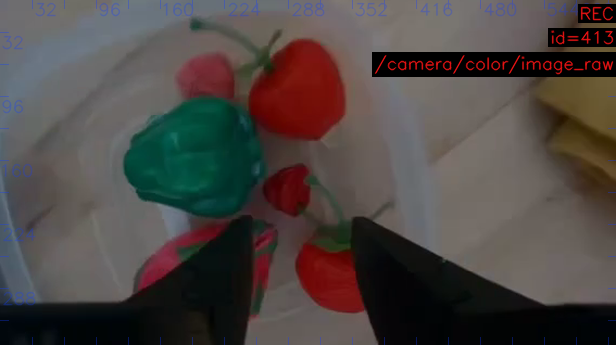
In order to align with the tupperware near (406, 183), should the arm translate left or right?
right
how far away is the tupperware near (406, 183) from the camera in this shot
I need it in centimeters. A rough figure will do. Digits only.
17
